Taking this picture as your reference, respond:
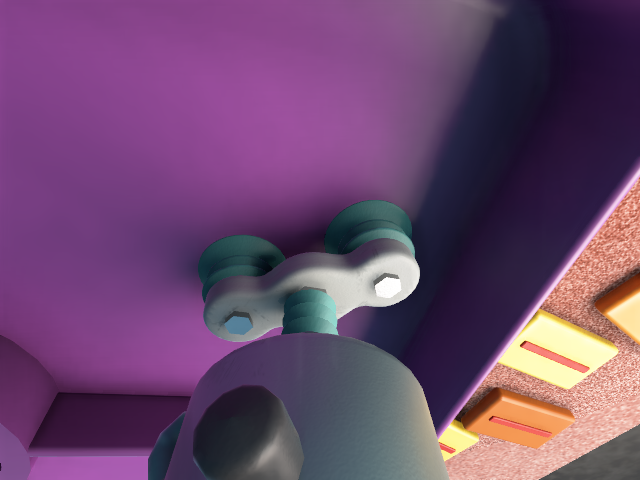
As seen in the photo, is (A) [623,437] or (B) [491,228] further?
(A) [623,437]

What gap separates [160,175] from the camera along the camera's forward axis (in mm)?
110

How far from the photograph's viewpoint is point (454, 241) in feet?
0.446

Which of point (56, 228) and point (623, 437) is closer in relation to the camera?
point (56, 228)

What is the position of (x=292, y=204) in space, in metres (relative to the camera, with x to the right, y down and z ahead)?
(-0.009, -0.012, 0.121)

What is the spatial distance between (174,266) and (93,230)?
0.091 feet

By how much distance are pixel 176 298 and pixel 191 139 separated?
0.210 feet

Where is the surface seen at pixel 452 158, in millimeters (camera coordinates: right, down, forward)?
(44, -27, 118)

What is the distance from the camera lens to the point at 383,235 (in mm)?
115

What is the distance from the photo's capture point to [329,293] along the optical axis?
0.368ft

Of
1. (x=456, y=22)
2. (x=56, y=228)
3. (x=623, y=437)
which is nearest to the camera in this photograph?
(x=456, y=22)

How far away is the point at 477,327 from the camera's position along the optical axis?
121 millimetres

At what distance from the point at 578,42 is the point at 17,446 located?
225 mm

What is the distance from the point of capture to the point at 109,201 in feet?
0.370

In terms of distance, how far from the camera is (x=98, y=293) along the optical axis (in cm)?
13.2

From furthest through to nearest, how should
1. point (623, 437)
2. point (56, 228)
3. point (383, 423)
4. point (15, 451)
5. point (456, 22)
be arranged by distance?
point (623, 437) > point (15, 451) > point (56, 228) > point (456, 22) > point (383, 423)

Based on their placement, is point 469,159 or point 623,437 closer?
point 469,159

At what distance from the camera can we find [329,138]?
11.0 cm

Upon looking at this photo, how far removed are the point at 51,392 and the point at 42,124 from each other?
11.9 centimetres

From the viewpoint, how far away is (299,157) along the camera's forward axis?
11.2 centimetres

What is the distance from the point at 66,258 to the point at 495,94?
149 millimetres

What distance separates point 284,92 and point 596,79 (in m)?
0.079

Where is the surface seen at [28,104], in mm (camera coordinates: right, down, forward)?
(-77, -36, 95)
